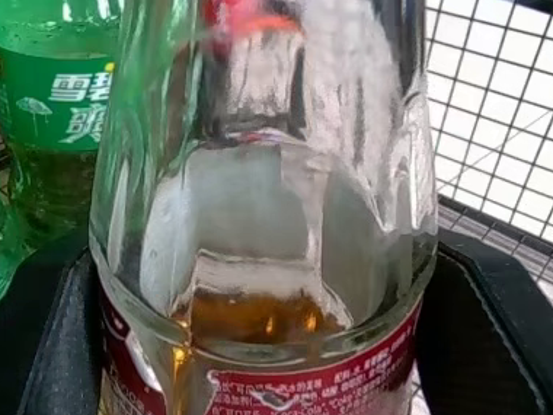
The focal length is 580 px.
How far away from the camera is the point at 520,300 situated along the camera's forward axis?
74mm

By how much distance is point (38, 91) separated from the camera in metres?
0.159

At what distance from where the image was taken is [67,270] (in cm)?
7.6

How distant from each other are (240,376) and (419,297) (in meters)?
0.027

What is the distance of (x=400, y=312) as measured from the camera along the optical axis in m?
0.076

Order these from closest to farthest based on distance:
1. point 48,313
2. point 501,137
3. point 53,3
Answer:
point 48,313, point 53,3, point 501,137

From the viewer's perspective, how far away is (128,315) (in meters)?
0.072

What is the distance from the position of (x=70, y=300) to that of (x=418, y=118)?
50 millimetres

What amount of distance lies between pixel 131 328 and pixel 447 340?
0.043 m

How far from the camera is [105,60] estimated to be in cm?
15.8

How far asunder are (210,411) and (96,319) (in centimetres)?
2.3

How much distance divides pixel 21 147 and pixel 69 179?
0.062 feet

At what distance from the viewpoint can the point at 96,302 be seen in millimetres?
81

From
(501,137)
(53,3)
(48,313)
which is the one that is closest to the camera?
(48,313)

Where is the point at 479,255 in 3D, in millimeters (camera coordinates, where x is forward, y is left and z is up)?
(82, -27, -7)

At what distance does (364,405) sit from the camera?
0.077 meters

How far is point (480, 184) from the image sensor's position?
0.940 ft

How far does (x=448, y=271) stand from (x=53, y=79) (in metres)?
0.123

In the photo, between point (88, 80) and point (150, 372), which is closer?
point (150, 372)

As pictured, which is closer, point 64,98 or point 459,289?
point 459,289

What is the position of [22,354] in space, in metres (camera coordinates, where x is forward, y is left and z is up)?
(0.062, 0.029, -0.017)

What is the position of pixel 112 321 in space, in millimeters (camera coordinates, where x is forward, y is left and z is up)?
(75, 22, -15)
